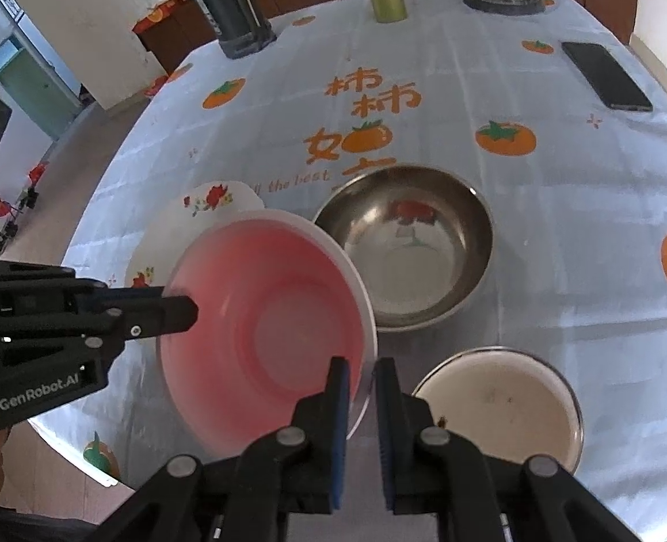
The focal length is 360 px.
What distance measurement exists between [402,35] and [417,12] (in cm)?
11.6

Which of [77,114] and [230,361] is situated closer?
[230,361]

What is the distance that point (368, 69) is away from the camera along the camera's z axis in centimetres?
44.4

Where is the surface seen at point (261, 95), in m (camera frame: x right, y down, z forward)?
(-0.117, -0.275, 0.499)

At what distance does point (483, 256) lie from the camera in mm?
206

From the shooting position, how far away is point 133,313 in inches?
5.45

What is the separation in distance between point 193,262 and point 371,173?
0.502ft

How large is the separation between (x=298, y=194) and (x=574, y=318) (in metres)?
0.281

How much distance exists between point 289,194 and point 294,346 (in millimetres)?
220

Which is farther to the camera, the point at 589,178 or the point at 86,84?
the point at 86,84

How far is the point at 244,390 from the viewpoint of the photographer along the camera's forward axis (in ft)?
0.584

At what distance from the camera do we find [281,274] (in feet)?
0.584

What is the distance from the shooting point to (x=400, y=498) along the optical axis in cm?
6.3

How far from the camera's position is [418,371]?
9.36 inches

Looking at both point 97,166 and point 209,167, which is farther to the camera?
point 97,166

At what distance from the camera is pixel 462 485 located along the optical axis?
57 mm

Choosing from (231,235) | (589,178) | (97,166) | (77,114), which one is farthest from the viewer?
(77,114)

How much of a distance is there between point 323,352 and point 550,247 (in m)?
0.202

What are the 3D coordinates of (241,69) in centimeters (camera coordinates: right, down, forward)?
(-18.4, -39.3, 59.2)

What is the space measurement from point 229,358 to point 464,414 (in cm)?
15.6

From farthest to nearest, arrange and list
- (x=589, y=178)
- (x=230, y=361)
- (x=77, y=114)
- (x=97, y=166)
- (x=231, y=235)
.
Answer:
(x=77, y=114)
(x=97, y=166)
(x=589, y=178)
(x=230, y=361)
(x=231, y=235)

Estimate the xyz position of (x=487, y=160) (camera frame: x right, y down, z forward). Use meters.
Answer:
(0.146, -0.108, 0.304)

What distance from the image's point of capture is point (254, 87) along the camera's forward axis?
0.526 meters
